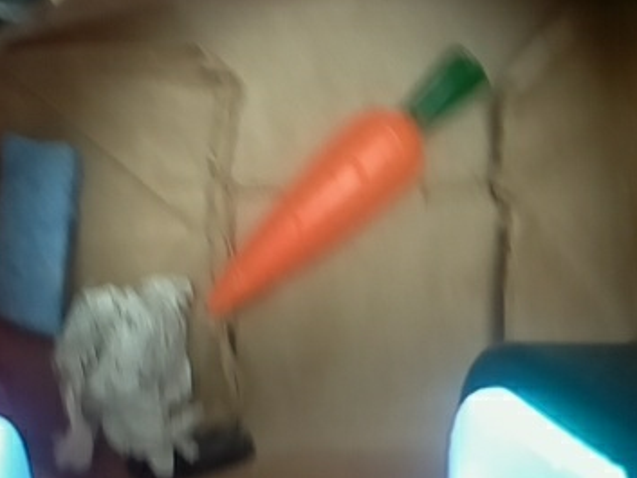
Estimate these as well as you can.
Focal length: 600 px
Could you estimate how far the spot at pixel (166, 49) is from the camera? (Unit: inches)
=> About 8.4 inches from the camera.
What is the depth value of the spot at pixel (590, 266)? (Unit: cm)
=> Somewhere near 24.3 centimeters.
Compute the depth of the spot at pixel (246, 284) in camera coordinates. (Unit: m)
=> Roughly 0.210 meters.
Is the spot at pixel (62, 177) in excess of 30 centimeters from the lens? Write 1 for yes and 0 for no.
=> 0
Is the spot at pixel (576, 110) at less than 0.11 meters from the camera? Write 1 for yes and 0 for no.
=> 0
